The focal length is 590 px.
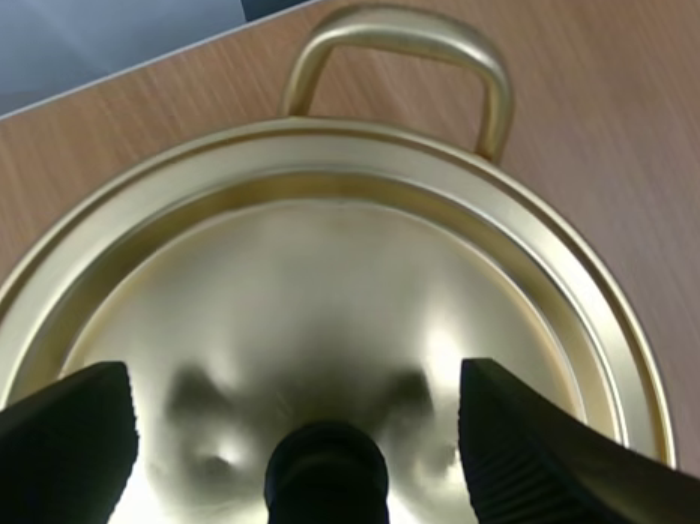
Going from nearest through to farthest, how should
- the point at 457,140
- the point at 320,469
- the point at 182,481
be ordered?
the point at 320,469, the point at 182,481, the point at 457,140

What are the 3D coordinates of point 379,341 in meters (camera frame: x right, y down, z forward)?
(0.007, 0.020, 0.146)

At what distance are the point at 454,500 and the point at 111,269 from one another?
0.100m

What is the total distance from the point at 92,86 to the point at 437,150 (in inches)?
5.49

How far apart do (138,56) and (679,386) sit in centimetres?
25.8

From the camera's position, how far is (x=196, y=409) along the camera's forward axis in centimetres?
14.3

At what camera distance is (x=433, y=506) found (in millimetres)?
141

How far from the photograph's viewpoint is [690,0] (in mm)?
220

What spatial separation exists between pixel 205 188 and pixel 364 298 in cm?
4.8

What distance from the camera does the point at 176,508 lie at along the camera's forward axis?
14.2cm

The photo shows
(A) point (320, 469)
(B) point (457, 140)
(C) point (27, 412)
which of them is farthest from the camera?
(B) point (457, 140)

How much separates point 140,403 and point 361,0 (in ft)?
0.528

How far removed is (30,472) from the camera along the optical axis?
89mm

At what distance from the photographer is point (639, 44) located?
219 mm

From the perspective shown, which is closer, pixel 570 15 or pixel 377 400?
pixel 377 400

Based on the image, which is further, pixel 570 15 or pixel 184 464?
pixel 570 15

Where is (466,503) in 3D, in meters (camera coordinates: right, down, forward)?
(0.028, 0.058, 0.142)

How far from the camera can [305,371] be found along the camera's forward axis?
144 mm

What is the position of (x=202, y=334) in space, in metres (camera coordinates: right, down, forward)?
(-0.037, 0.018, 0.147)

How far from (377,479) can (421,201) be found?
0.219 feet

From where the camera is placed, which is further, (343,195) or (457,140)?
(457,140)

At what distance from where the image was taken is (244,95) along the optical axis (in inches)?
8.39

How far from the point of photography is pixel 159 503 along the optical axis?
0.143 meters
